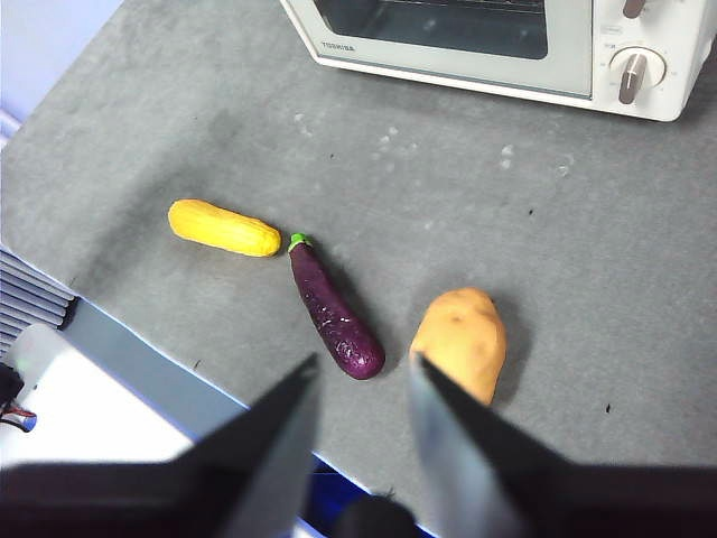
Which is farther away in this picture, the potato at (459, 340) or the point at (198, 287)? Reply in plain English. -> Checking the potato at (459, 340) against the point at (198, 287), the farther from the camera turns out to be the point at (198, 287).
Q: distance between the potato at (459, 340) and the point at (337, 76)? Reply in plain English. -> Between the potato at (459, 340) and the point at (337, 76), the distance is 368 mm.
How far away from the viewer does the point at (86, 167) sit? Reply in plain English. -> The camera is separated from the point at (86, 167) by 672 mm.
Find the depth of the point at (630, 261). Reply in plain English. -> The camera is separated from the point at (630, 261) by 378 mm.
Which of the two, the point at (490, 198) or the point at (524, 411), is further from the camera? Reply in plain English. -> For the point at (490, 198) versus the point at (524, 411), the deeper object is the point at (490, 198).
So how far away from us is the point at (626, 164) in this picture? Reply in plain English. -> Along the camera's viewing axis, the point at (626, 164) is 411 mm out.
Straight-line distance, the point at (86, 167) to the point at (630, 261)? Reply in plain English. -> Between the point at (86, 167) and the point at (630, 261), the distance is 651 mm.
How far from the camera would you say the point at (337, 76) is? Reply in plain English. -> The z-distance from the camera to the point at (337, 76) is 576 mm.
